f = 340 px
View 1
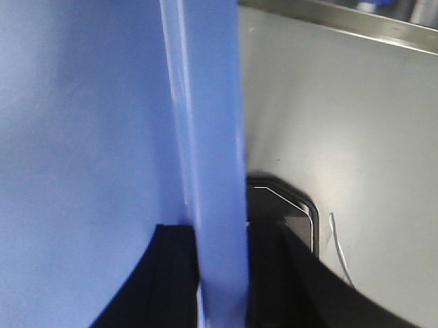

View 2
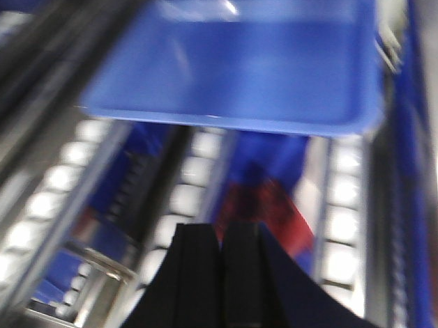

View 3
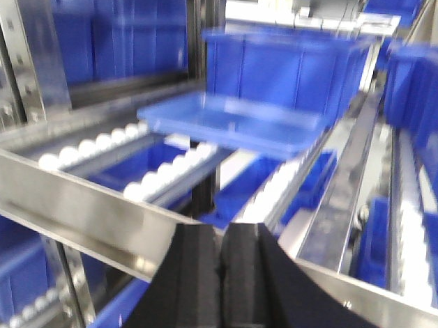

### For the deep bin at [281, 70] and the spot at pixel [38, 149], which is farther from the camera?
The deep bin at [281, 70]

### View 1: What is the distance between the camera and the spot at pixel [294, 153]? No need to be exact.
1041 mm

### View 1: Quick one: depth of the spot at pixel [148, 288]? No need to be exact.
82 mm

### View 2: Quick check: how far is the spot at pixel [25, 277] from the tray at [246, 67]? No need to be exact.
323 mm

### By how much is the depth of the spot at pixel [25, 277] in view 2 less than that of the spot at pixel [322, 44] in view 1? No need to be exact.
629 mm

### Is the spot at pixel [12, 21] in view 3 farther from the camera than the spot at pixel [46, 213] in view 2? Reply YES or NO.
YES

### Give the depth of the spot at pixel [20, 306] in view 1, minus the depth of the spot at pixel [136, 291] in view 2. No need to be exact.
-187 mm

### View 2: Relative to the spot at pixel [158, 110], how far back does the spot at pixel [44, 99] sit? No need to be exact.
89 mm

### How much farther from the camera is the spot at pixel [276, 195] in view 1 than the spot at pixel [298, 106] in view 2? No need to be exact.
757 mm

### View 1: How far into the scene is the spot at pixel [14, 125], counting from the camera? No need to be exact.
135 mm

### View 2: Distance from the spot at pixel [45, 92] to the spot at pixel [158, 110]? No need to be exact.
206 mm

